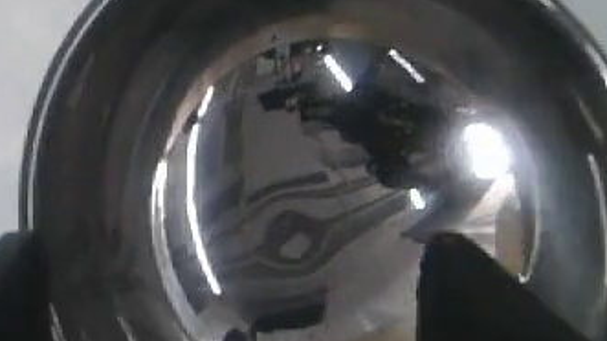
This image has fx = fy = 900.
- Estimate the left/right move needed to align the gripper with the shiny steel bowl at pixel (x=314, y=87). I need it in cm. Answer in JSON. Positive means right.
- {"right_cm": 1.6}
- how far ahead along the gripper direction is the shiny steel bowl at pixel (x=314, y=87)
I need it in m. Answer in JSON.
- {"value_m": 0.065}
